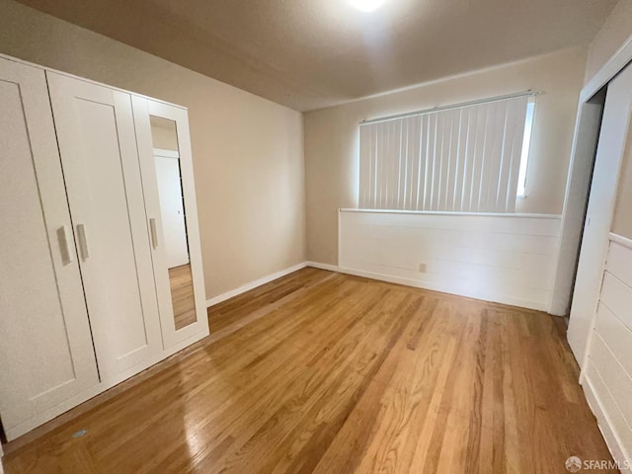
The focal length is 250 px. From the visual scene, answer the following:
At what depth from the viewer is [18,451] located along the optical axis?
4.25 feet

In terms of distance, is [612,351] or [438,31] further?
[438,31]

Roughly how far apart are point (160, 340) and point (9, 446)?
0.82m

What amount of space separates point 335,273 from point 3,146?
11.7ft

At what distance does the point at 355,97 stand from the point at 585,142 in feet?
8.10

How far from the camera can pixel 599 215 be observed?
169cm

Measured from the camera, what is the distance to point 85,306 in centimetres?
157

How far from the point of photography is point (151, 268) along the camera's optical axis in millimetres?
1899

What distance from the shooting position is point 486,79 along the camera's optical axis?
2676 millimetres

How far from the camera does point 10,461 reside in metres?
1.25

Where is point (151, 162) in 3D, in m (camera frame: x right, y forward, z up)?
(-1.22, 1.84, 0.55)

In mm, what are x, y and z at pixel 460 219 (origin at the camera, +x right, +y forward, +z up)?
(1745, 2984, 208)

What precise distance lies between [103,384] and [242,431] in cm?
107

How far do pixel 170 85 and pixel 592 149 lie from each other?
3.93 metres

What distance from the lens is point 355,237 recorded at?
386 centimetres

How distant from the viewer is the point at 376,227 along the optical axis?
3646 millimetres

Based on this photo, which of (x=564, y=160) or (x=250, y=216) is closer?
(x=564, y=160)

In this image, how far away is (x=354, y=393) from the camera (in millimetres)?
1632

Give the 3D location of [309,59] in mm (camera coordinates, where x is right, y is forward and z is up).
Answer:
(-62, 2395, 1716)

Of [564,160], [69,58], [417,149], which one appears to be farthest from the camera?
[417,149]

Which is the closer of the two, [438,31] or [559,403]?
[559,403]

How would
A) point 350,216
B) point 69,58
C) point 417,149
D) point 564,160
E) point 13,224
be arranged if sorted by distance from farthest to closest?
point 350,216 > point 417,149 > point 564,160 > point 69,58 > point 13,224

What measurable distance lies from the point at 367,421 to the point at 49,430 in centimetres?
182
